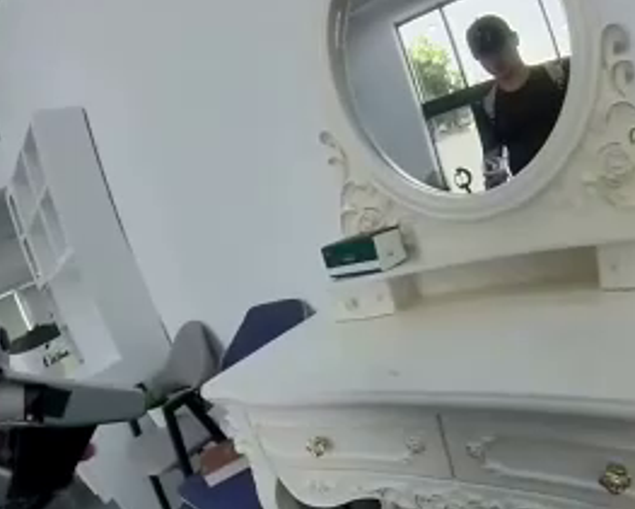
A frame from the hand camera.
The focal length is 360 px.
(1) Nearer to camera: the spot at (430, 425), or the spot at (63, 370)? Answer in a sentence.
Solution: The spot at (430, 425) and the spot at (63, 370) differ in depth, and the closer of them is the spot at (430, 425).
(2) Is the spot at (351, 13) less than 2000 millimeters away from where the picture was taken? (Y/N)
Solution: Y
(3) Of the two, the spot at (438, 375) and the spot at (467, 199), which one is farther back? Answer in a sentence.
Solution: Comparing the spot at (438, 375) with the spot at (467, 199), the object at greater depth is the spot at (467, 199).
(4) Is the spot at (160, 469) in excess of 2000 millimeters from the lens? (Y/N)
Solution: N
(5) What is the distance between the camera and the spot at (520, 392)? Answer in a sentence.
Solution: The scene depth at the spot at (520, 392) is 298 millimeters.
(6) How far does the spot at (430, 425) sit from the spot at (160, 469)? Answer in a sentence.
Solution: Measured in 3D, the distance from the spot at (160, 469) to the spot at (430, 425) is 1052 millimeters.
